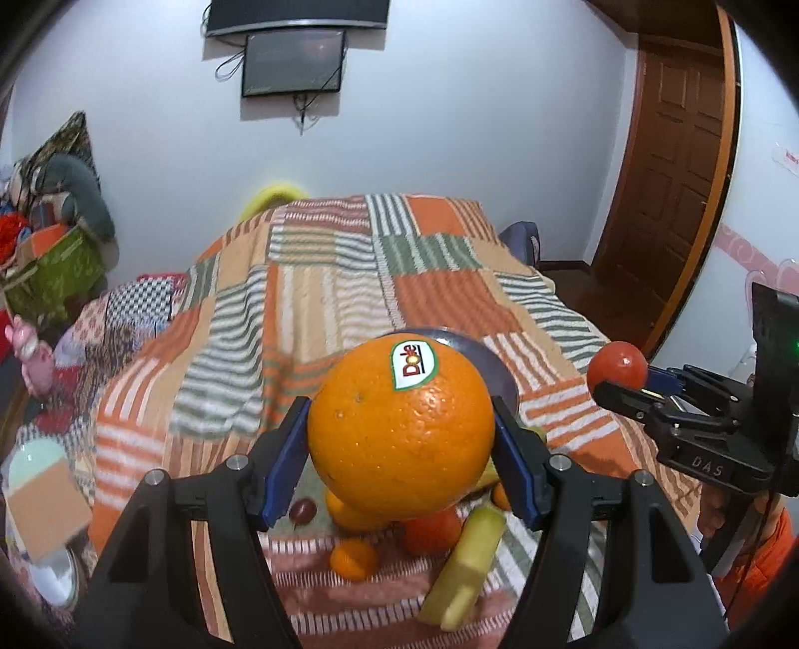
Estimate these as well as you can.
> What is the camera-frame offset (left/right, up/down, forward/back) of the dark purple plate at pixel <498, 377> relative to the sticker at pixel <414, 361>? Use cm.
11.1 cm right, 5.4 cm down and 25.5 cm forward.
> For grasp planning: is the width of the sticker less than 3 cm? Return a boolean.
True
